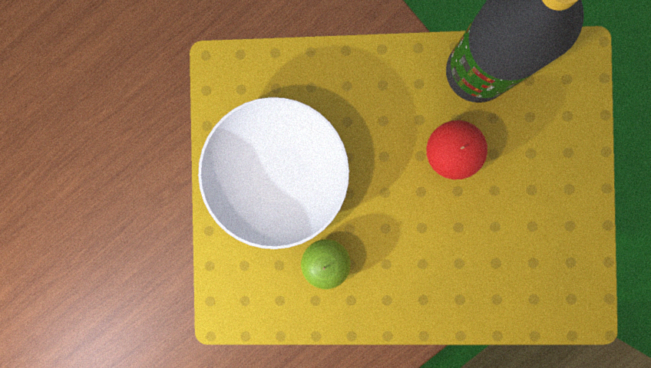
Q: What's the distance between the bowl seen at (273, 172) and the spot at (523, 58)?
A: The distance is about 367 millimeters.
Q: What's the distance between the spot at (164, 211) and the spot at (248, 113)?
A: The distance is about 187 millimeters.
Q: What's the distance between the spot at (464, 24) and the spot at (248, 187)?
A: The distance is about 1084 millimeters.
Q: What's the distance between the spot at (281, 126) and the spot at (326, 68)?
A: The distance is about 101 millimeters.
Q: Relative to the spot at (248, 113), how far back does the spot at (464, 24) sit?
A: Just about 871 millimeters.
